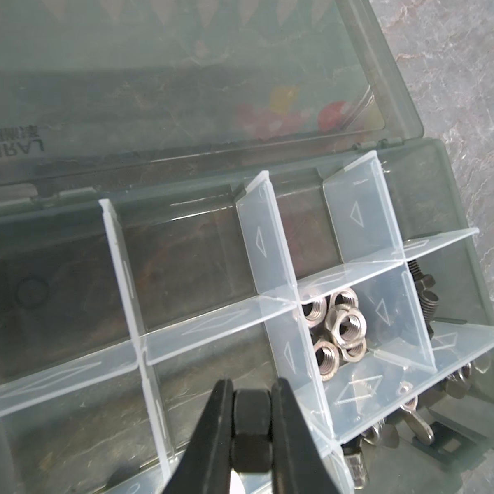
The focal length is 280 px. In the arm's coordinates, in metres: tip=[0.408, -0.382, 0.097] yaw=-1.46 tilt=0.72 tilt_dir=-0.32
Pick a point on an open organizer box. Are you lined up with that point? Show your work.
Open organizer box: pixel (449, 180)
Going straight down, the gripper lands at: (247, 398)
Offset right in the image ≈ 0.164 m
Offset up in the image ≈ 0.105 m
Image right, in the arm's axes = (cos(yaw), sin(yaw)) = (cos(-1.46), sin(-1.46)) = (0.111, -0.994)
Image up, in the arm's axes = (-sin(yaw), cos(yaw)) = (0.994, 0.111)
Move = offset right × image right + offset up × image up = 0.164 × (0.111, -0.994) + 0.105 × (0.994, 0.111) = (0.123, -0.151) m
Target = tip + move = (0.408, -0.382) + (0.123, -0.151) = (0.531, -0.533) m
Length of the move = √(0.123² + (-0.151)²) = 0.195 m
Lined up (within 0.02 m)? 0.195 ≥ 0.02, so no
